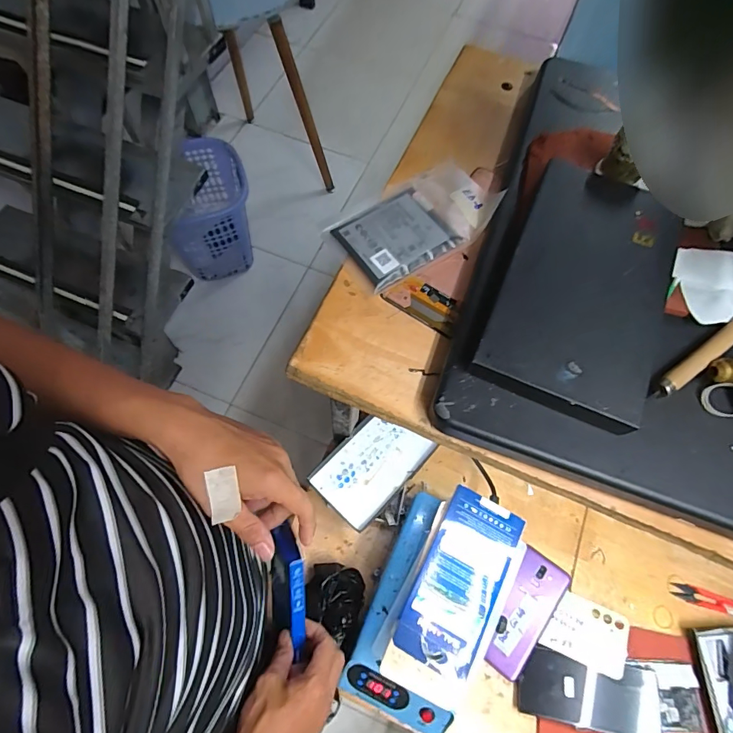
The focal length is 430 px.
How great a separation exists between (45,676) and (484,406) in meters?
0.25

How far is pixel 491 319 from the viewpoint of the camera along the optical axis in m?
0.27

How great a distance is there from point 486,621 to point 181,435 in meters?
0.38

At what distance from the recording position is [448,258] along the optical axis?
0.33 metres

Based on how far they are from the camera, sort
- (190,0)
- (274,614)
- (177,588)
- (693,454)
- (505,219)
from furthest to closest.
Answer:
(190,0) > (274,614) > (505,219) > (177,588) > (693,454)

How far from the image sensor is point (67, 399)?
31.9cm

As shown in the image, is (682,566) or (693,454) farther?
(682,566)

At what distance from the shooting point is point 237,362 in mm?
1512

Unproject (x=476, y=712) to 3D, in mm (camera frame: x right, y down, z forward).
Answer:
(139, 437, 542)

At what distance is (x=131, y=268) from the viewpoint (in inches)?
44.03

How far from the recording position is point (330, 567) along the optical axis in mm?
579

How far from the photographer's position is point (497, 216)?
323 millimetres

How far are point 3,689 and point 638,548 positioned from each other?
714 mm

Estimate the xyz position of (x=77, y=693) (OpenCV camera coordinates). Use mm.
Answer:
(-138, 157, 206)

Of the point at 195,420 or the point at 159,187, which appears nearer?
the point at 195,420

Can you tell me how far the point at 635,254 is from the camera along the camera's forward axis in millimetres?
287

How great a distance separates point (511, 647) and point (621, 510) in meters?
0.41

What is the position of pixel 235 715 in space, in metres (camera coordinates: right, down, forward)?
(-0.124, 0.328, 0.404)

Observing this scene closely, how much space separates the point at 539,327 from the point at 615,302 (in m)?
0.06

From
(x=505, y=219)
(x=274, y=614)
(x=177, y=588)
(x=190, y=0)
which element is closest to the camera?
(x=177, y=588)

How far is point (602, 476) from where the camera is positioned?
0.25 meters

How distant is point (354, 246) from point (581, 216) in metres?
0.16

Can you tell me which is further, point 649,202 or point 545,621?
point 545,621
